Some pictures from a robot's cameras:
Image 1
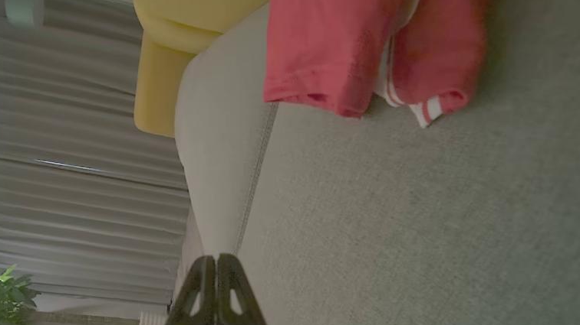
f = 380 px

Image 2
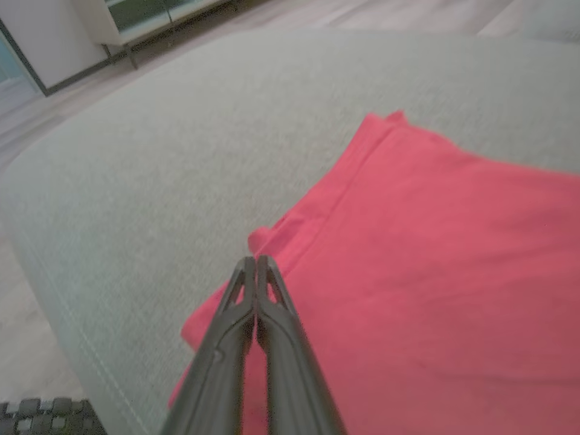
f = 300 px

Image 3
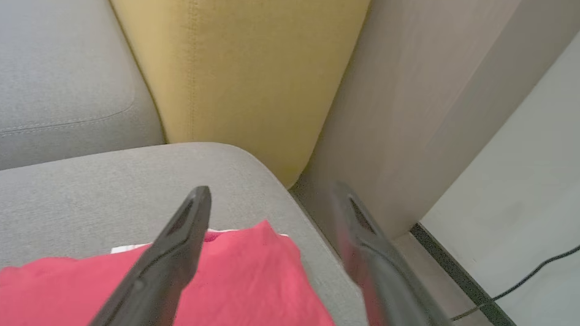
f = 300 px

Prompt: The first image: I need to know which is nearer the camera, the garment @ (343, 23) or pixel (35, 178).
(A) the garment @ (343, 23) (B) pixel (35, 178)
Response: A

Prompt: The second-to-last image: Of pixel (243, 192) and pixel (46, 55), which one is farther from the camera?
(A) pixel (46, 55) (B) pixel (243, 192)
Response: A

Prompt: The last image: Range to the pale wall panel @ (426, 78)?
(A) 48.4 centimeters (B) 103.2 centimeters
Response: A

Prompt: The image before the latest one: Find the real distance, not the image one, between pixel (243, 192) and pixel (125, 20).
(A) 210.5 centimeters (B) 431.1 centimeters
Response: A

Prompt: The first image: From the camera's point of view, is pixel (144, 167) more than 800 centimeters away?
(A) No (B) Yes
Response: A

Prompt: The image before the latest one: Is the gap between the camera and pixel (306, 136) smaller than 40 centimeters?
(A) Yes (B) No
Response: A

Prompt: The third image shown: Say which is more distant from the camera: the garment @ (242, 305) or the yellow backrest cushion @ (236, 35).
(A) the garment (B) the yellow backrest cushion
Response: B

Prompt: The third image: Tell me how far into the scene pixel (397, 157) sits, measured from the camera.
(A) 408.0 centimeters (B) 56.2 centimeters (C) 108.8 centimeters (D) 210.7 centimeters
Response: B

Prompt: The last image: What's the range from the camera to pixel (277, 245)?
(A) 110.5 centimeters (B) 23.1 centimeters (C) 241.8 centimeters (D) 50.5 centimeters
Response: B

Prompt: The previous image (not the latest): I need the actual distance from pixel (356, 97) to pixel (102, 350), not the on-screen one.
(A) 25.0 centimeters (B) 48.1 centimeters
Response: A

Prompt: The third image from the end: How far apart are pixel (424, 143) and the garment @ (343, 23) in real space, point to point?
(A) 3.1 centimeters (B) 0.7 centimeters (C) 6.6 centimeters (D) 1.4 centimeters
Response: C

